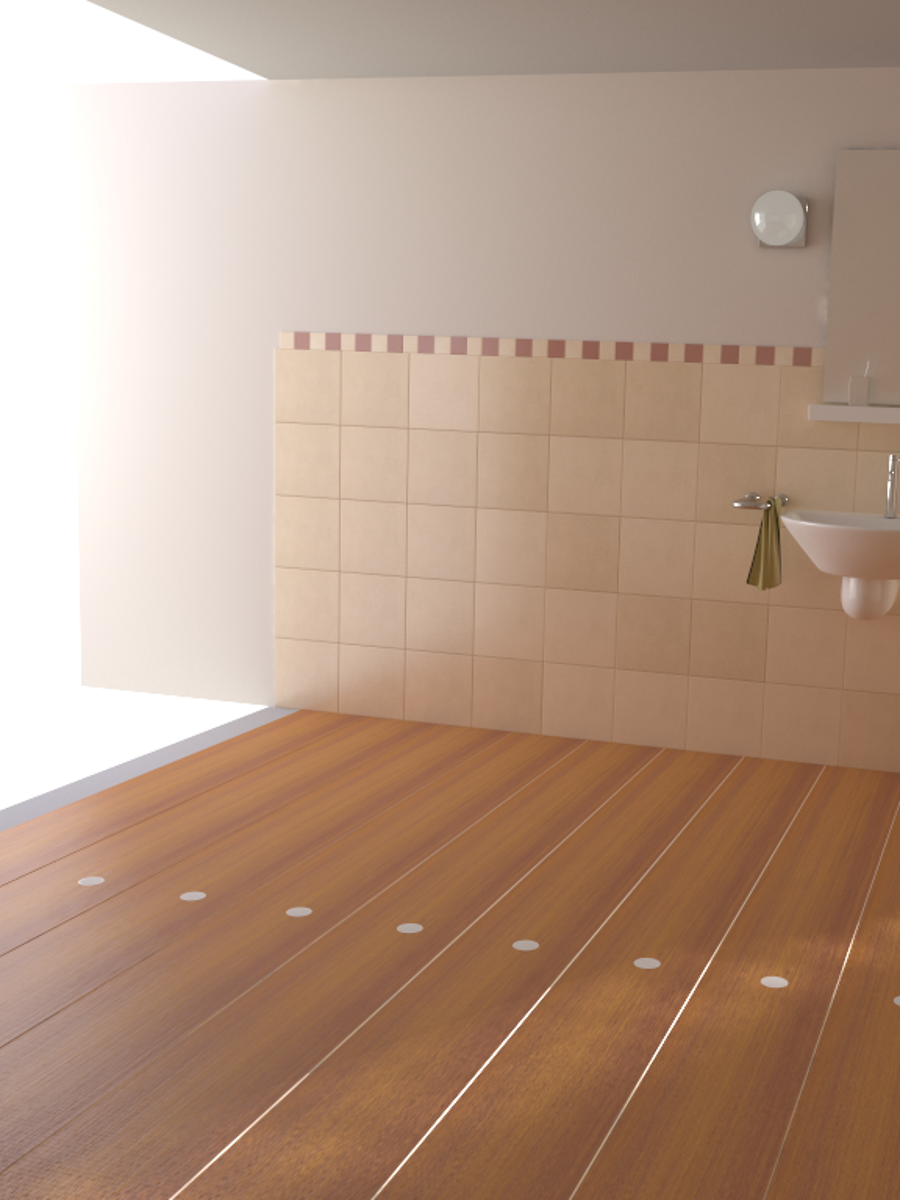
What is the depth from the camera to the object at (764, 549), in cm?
448.5
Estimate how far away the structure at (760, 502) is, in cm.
448.5
